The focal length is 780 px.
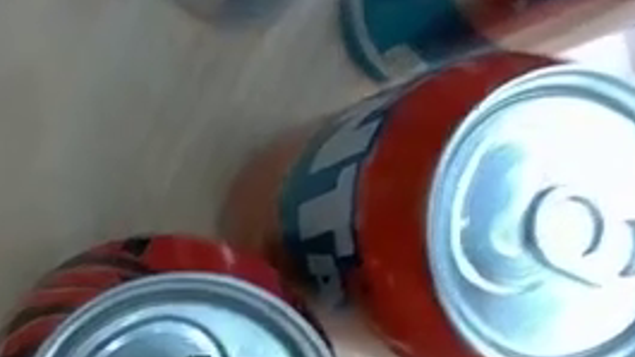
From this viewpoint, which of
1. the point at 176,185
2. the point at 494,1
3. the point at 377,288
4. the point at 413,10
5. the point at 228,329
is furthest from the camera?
the point at 176,185

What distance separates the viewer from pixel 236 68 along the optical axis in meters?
0.250

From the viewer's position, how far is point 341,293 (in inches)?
6.11

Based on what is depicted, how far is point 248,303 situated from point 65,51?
141 mm

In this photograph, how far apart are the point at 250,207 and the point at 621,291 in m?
0.107

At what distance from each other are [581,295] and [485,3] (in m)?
0.081

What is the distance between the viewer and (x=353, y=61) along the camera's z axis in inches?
10.36

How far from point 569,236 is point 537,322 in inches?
0.61

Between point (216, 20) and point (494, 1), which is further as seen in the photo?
point (216, 20)

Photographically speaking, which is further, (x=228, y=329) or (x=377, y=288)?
(x=377, y=288)

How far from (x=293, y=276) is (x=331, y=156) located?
3.1 cm

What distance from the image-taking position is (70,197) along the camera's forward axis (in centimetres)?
22.9

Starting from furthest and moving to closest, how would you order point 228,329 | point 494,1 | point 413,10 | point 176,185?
1. point 176,185
2. point 413,10
3. point 494,1
4. point 228,329

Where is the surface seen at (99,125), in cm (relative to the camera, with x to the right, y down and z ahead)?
(-6.7, -1.6, 23.4)

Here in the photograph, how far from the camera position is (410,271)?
0.137m

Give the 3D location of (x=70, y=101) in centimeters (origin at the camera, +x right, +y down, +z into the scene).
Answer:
(-7.5, -2.4, 23.2)

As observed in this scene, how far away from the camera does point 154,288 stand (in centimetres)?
11.7

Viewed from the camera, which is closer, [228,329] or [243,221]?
[228,329]

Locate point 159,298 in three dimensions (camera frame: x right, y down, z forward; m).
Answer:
(-0.024, 0.018, 0.117)

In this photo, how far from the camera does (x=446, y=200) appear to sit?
13.7 centimetres

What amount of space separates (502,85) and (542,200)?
21 millimetres

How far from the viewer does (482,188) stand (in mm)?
138

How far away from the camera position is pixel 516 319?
0.138 m
